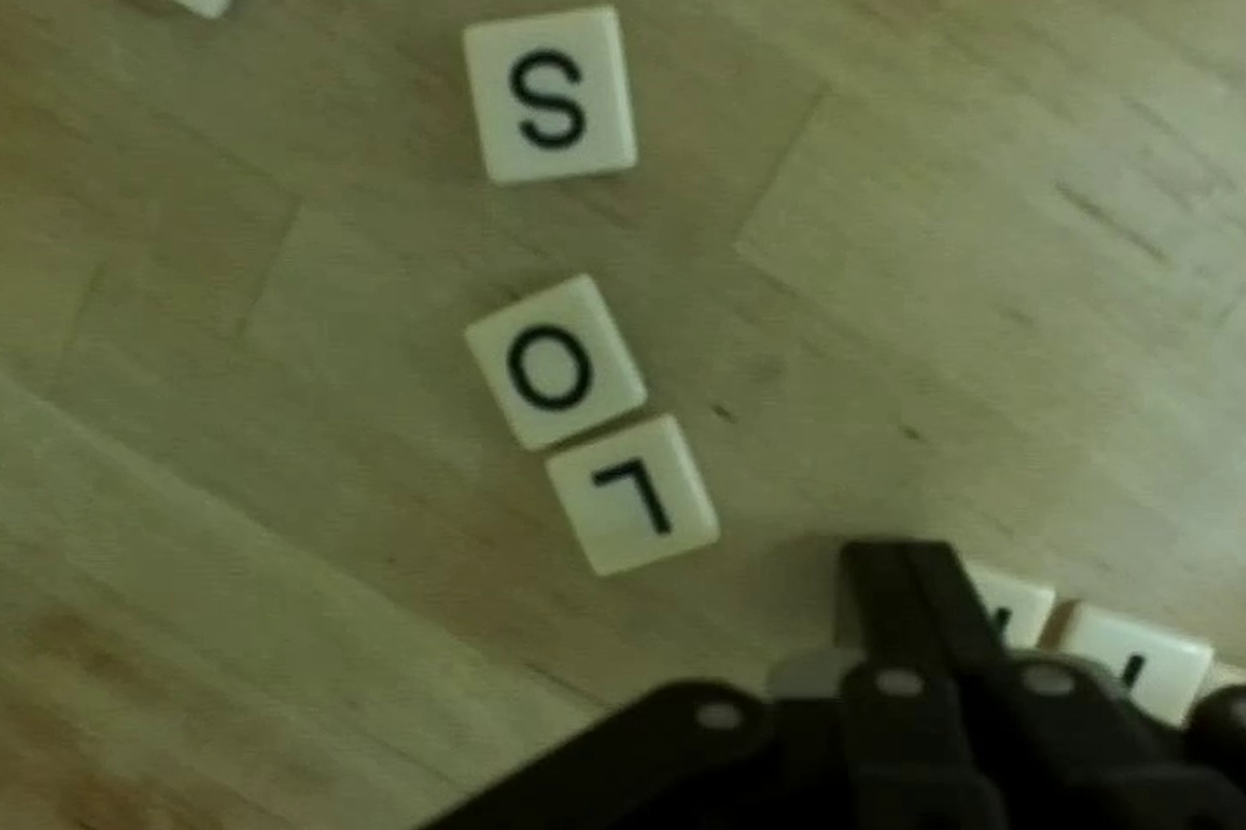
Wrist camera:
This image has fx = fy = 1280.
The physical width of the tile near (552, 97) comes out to 2cm.
